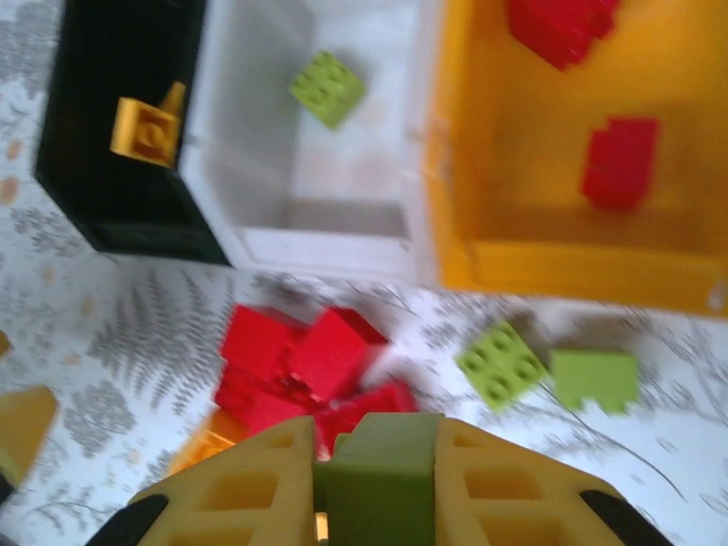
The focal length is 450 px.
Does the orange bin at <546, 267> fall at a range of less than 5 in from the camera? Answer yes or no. No.
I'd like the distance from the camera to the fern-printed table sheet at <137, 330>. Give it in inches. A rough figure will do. 13
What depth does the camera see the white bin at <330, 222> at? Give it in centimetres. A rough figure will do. 26
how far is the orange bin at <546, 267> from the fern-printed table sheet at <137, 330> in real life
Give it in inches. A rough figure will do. 11
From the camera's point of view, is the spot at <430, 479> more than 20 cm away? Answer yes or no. No.
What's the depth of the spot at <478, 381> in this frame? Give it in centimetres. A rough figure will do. 21
